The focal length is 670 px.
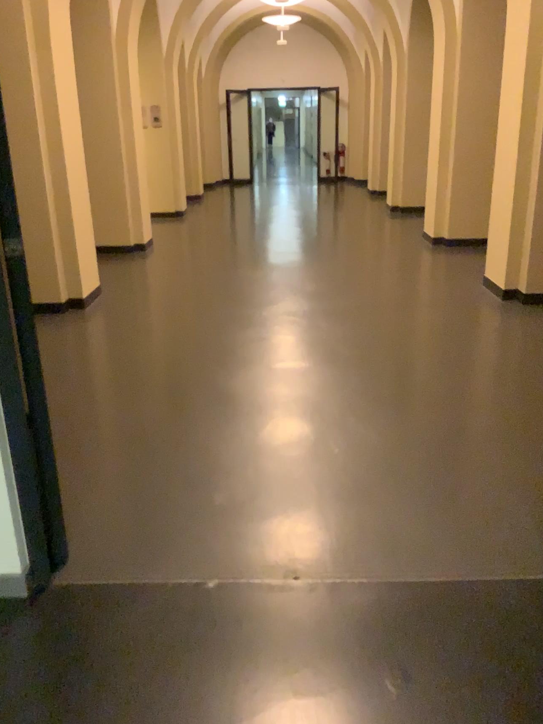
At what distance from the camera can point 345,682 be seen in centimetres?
179

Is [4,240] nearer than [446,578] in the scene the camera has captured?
Yes

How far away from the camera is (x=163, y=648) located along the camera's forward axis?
1929mm

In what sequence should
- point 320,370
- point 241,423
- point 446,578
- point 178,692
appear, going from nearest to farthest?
point 178,692, point 446,578, point 241,423, point 320,370

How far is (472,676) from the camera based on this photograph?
5.92 feet

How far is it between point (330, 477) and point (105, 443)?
1126 mm

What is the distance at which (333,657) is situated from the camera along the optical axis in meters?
1.88

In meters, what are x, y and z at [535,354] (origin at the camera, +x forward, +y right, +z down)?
(4.23, 1.66, -0.05)

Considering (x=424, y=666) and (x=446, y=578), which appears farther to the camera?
(x=446, y=578)

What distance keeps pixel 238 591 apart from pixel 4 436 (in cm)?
87

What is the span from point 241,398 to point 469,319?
6.92 ft

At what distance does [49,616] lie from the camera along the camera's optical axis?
6.77 ft

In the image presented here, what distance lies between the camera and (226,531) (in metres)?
2.51

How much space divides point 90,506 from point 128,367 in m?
1.64

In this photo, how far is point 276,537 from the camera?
2462 mm

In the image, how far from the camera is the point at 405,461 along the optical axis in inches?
118

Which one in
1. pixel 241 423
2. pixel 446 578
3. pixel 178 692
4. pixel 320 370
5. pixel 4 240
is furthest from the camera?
pixel 320 370

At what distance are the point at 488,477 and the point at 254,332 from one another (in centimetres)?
234

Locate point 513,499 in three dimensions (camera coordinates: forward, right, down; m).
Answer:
(2.65, 0.95, 0.54)

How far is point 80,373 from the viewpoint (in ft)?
13.6

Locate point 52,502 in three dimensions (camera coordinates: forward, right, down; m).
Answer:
(2.20, -0.71, 0.46)

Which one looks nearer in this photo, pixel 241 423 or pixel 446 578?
pixel 446 578

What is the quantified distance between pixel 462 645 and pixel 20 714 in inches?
47.4
